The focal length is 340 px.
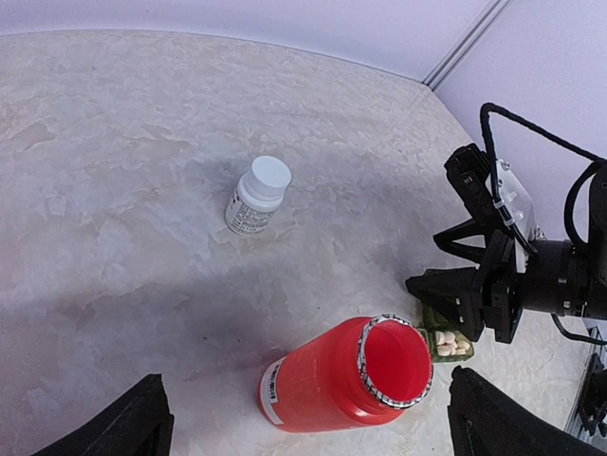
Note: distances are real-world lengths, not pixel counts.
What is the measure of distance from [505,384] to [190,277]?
0.343 meters

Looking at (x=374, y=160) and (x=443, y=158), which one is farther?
(x=443, y=158)

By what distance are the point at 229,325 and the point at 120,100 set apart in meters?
0.231

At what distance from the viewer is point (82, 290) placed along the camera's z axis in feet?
0.570

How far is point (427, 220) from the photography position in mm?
389

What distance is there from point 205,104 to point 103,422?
315 millimetres

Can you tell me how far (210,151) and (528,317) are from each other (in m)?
0.465

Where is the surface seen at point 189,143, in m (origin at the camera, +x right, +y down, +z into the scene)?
(-0.102, -0.075, 0.279)

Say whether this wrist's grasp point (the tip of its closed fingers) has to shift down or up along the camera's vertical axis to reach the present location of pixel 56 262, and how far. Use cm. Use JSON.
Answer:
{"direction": "up", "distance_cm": 2.9}

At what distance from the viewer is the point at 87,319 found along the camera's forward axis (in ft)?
0.546

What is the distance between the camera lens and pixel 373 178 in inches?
15.07

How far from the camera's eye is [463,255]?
0.970 ft

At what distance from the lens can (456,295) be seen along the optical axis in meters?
0.233

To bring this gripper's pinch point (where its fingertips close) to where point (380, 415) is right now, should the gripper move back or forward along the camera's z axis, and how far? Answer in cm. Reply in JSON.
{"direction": "forward", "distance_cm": 2.7}

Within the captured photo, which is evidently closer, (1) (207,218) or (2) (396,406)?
(2) (396,406)

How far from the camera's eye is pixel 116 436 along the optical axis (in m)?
0.062

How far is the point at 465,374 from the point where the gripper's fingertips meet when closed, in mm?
48

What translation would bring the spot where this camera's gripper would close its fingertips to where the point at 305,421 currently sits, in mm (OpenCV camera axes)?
(-1, 47, 57)

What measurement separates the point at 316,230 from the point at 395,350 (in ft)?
0.541

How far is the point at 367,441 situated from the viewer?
8.02 inches

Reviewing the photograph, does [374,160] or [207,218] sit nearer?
[207,218]

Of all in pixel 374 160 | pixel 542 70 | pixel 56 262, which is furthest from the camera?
pixel 542 70

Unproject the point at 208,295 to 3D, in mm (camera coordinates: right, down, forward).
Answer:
(-64, 45, 214)

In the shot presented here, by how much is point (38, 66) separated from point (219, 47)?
23.6 centimetres

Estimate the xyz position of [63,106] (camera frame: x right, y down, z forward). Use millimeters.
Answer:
(-217, -109, 232)

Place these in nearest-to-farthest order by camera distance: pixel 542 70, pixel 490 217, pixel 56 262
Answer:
pixel 56 262 < pixel 490 217 < pixel 542 70

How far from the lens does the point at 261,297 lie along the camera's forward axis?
233mm
